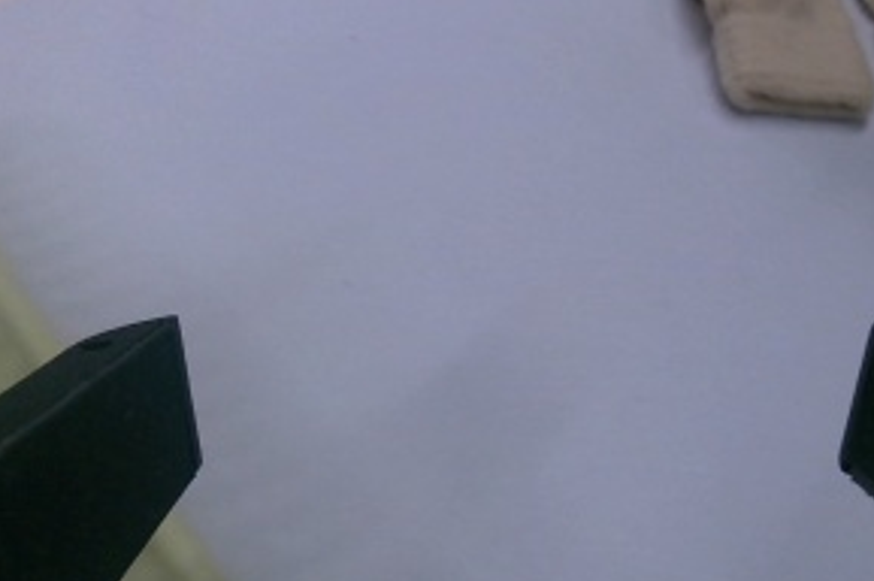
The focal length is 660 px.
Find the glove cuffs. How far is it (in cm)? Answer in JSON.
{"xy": [793, 52], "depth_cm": 31.1}
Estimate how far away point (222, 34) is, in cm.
31.4
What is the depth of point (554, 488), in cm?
21.2
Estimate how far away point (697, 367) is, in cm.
24.1
